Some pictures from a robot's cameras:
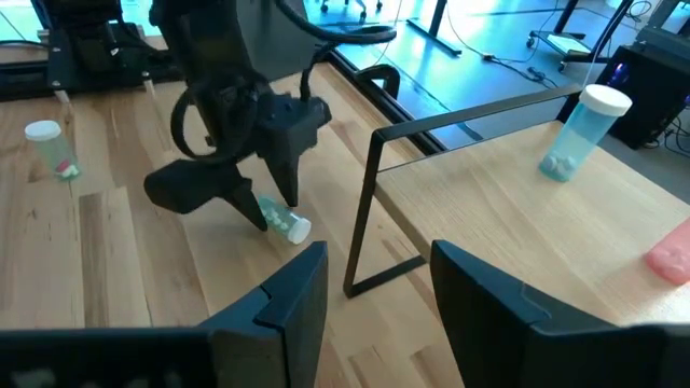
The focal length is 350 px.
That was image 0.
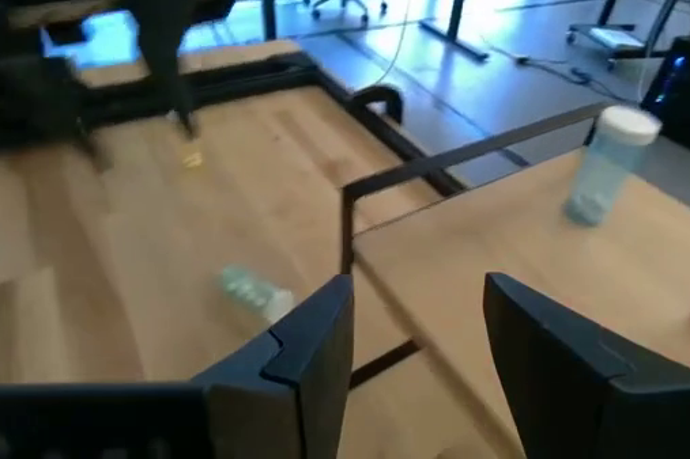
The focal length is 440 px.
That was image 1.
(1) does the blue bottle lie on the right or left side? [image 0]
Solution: Right.
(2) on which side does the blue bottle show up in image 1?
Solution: Right.
